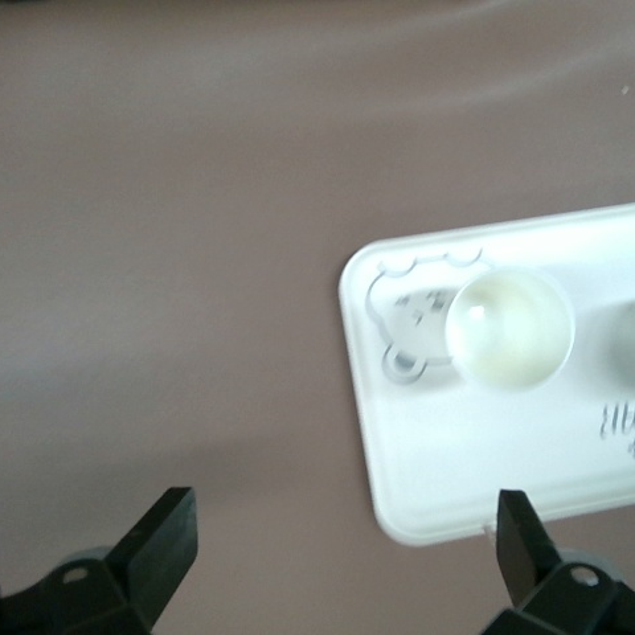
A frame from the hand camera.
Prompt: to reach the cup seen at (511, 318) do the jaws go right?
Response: Yes.

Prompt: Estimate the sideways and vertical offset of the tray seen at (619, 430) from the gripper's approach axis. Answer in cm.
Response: 19.5 right / 4.0 down

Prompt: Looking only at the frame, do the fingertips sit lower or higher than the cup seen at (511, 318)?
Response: Lower.

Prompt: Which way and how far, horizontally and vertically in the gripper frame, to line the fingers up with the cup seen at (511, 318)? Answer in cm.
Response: 10.9 right / 4.7 up

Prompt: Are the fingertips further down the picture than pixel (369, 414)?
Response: Yes.

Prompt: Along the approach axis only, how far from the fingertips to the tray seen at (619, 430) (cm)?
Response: 22.6

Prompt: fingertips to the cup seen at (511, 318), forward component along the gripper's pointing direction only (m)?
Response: 0.225

